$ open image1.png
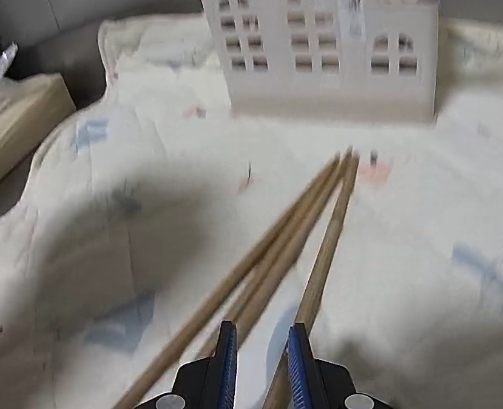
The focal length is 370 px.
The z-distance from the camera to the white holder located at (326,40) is 10.5 inches.
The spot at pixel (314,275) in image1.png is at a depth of 7.5 inches.
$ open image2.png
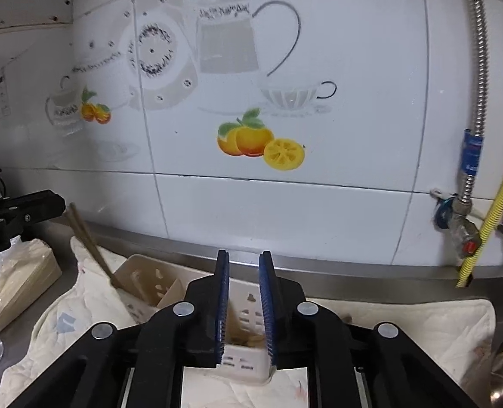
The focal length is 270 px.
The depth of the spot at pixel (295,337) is 2.7 inches.
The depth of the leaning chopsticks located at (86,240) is 9.2 inches.
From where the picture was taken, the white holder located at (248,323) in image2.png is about 12.0 inches away.
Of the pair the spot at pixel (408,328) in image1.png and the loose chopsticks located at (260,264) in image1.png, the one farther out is the loose chopsticks located at (260,264) in image1.png.
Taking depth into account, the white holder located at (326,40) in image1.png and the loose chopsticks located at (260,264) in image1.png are 7.1 inches apart.
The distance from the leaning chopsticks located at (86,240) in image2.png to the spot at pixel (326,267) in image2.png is 11.4 inches.
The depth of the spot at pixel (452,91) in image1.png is 12.5 inches.
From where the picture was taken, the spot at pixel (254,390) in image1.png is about 6.0 inches away.
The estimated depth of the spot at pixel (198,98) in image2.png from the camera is 11.0 inches.
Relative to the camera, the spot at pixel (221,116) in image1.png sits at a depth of 14.2 inches.
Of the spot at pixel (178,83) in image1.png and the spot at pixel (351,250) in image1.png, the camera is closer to the spot at pixel (351,250) in image1.png.
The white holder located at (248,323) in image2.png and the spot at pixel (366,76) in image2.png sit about 12.2 inches from each other.
